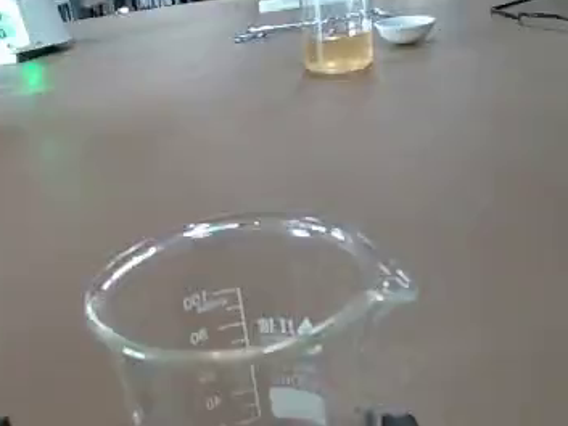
Give the depth of pixel column 467, row 122 relative to the camera. No need to be exact. Spell it out.
Answer:
Forty-three centimetres.
What distance separates pixel column 65, row 164 from the camera? No need to be exact. Spell it out.
Answer:
Forty-five centimetres.
Pixel column 512, row 18 closer than 100 centimetres to the lens?
Answer:
Yes.
Could you work out the distance between pixel column 4, row 187 and pixel column 100, row 373? No need to be exact. Spell it out.
Answer:
Twenty-five centimetres.
Depth of pixel column 203, row 309 from the viewer? No need to be exact. Spell it out.
Answer:
Eighteen centimetres.
ok so pixel column 152, row 179 and pixel column 100, row 373, which one is further away from the camera in this shot
Answer:
Pixel column 152, row 179.
